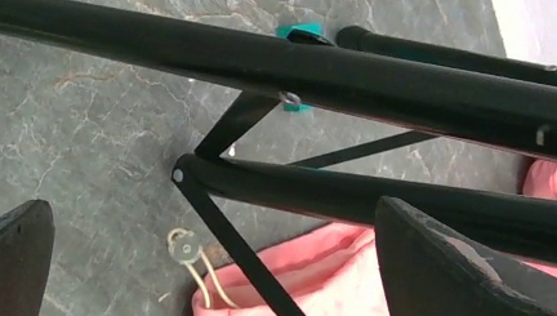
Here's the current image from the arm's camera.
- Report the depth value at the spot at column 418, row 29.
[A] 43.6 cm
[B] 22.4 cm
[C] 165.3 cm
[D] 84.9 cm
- A
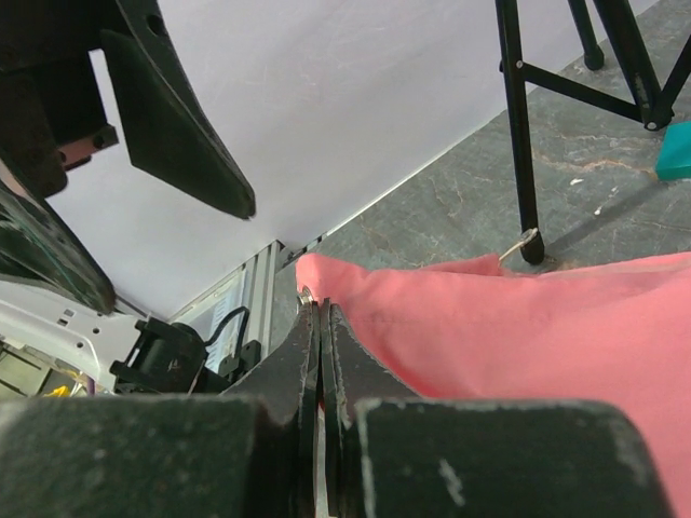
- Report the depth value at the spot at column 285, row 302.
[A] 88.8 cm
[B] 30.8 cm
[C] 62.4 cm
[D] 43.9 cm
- C
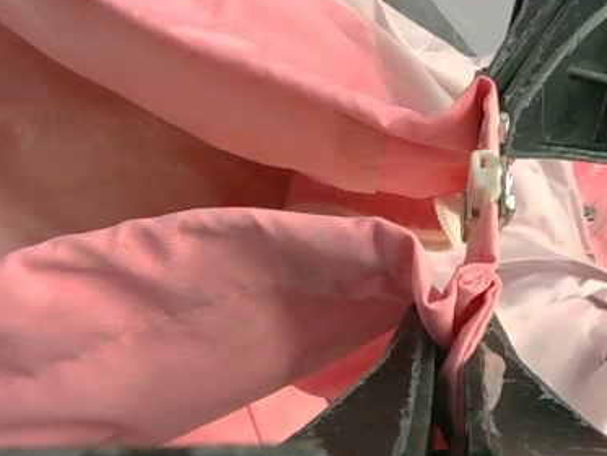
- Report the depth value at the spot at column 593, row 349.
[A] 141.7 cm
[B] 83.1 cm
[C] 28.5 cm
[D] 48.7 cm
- D
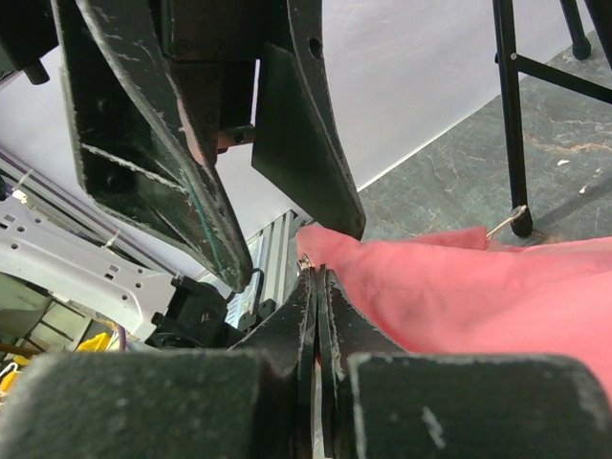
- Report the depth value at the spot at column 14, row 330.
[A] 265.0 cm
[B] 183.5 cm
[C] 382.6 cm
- C
